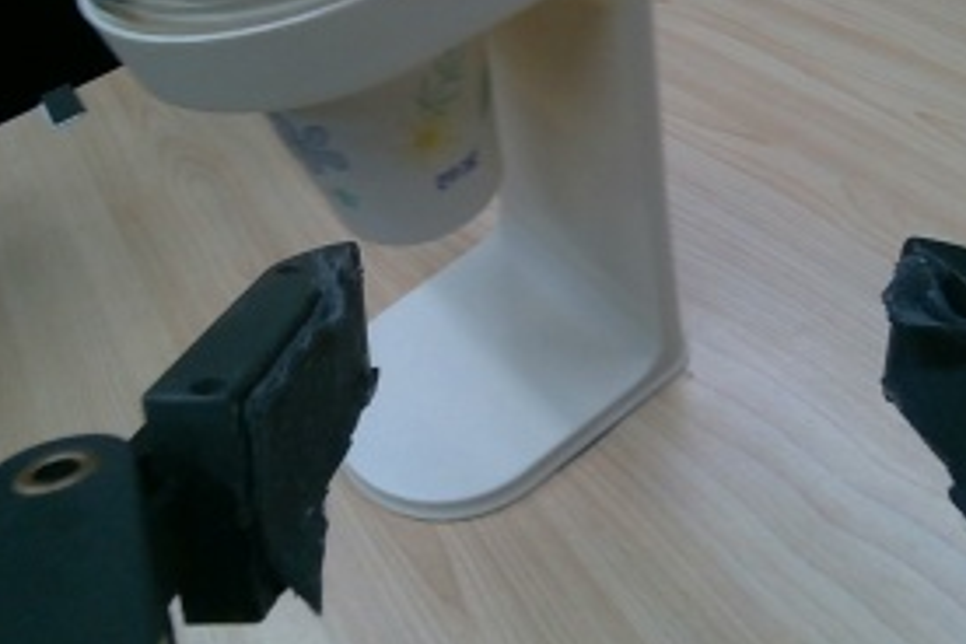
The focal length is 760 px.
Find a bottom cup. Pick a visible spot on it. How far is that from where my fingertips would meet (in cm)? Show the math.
Where the fingertips would meet: at (622, 274), depth ≈ 11.2 cm
Bottom cup: at (400, 162), depth ≈ 19.1 cm
Ahead = object depth − fingertip depth = 19.1 − 11.2 = 7.9 cm
Right of the fingertips ≈ -4.9 cm
Down from the fingertips ≈ -2.4 cm
Distance = √(ahead² + right² + down²) = √(7.9² + (-4.9)² + (-2.4)²) = 9.6 cm
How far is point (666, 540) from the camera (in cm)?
24.6
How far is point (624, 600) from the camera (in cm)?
23.5
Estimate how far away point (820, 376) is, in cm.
27.8
